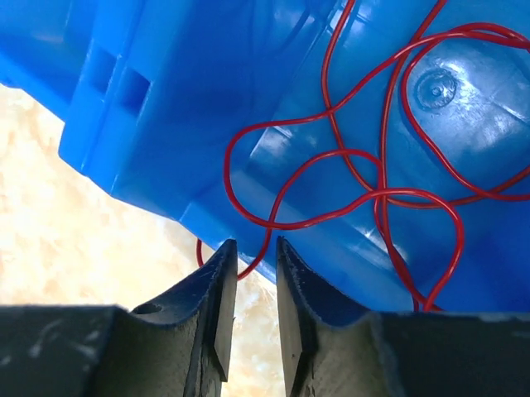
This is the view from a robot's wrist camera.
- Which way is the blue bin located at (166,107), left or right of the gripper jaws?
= left
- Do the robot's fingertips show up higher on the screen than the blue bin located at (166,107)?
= no
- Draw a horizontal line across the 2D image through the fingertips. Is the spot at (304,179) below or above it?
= above
